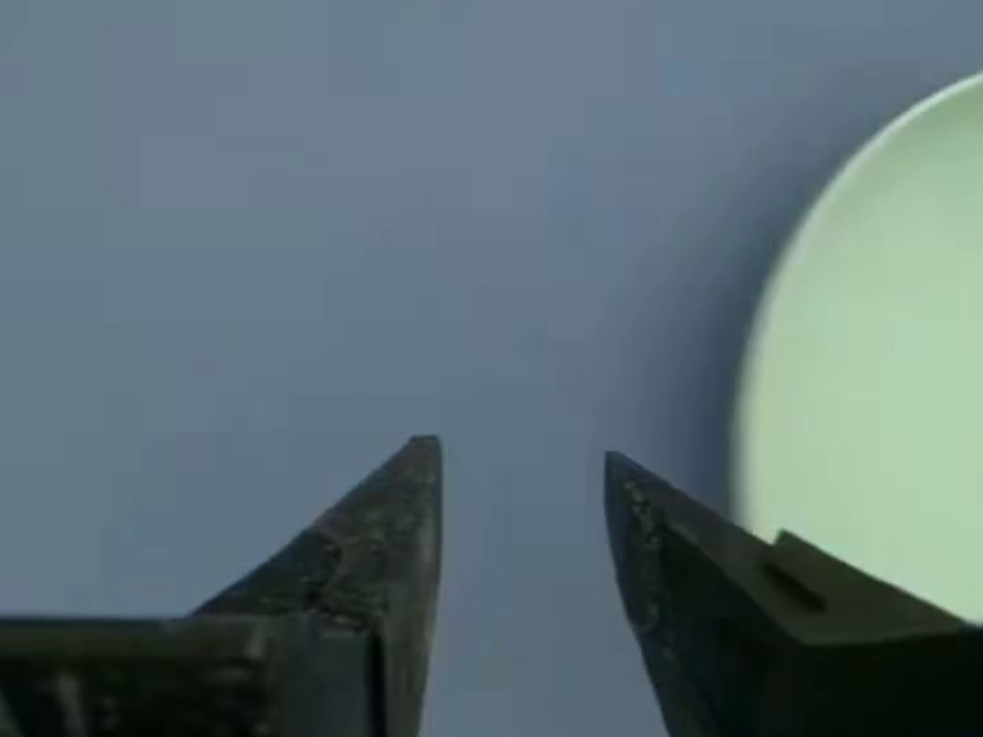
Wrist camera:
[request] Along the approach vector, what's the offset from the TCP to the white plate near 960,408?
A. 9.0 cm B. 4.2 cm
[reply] A
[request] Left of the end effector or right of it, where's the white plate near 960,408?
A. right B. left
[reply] A
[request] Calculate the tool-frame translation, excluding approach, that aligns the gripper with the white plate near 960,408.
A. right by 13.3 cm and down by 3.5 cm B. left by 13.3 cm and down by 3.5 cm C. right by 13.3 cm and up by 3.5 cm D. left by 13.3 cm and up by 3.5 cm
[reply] A
